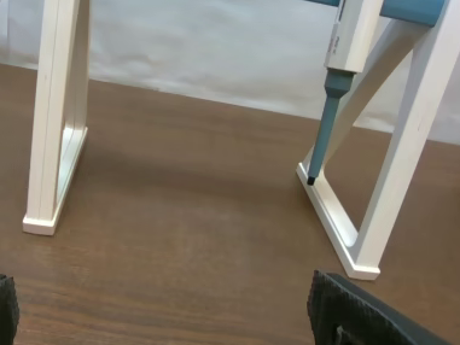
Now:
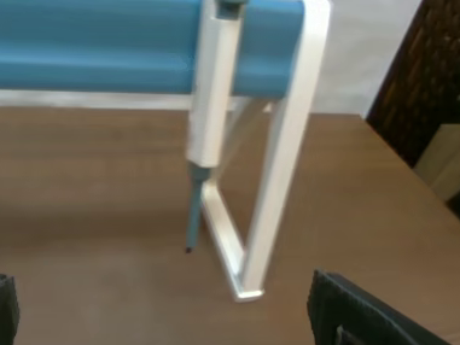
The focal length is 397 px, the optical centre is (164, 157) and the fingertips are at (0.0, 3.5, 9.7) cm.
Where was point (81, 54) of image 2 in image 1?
out of view
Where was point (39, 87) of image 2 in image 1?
out of view
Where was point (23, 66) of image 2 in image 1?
out of view
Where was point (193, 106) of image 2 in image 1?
[343, 7]
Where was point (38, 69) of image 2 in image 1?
out of view
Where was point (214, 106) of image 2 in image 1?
[368, 6]
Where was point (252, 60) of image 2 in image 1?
out of view
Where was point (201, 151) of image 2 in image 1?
[345, 55]
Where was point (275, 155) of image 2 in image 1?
[415, 97]
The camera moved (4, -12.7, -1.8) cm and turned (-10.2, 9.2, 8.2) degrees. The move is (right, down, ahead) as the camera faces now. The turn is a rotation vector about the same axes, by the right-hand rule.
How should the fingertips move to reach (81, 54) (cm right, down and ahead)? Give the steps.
In image 1: out of view, so can't triangulate
Depth by eye ≈ 26.3 cm
Right of the camera = (x - centre x) × depth / focal length = (81 - 164) × 26.3 / 397 = -5.5 cm
Down from the camera = (y - centre y) × depth / focal length = (54 - 157) × 26.3 / 397 = -6.8 cm
From the fingertips = (right, down, depth) - fingertips = (-5.5, -6.8, 26.3) - (0.0, 3.5, 9.7) = (-5.5, -10.3, 16.6) cm
Is that point where the fingertips would close? no
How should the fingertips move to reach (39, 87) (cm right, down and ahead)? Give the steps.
In image 1: out of view, so can't triangulate
Depth by eye ≈ 26.4 cm
Right of the camera = (x - centre x) × depth / focal length = (39 - 164) × 26.4 / 397 = -8.3 cm
Down from the camera = (y - centre y) × depth / focal length = (87 - 157) × 26.4 / 397 = -4.7 cm
From the fingertips = (right, down, depth) - fingertips = (-8.3, -4.7, 26.4) - (0.0, 3.5, 9.7) = (-8.3, -8.2, 16.7) cm
Is that point where the fingertips would close? no
